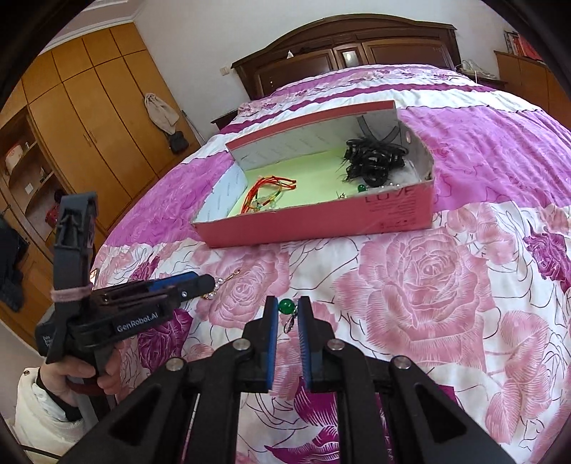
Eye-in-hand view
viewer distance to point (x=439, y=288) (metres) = 0.132
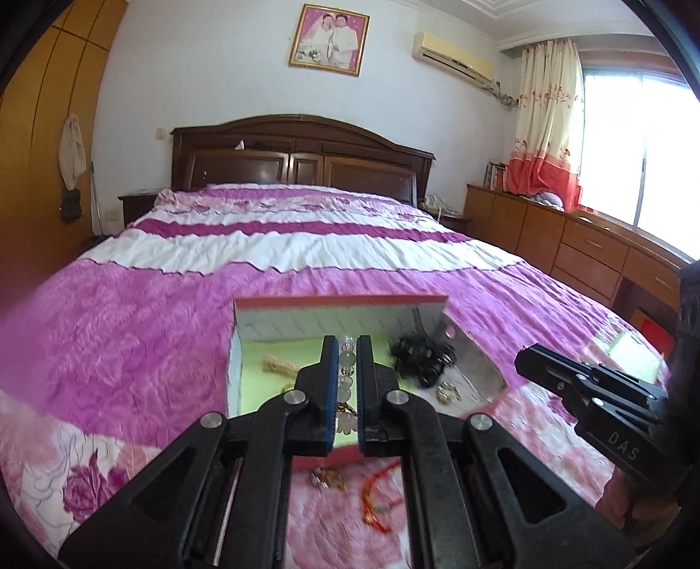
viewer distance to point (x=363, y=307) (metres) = 0.320
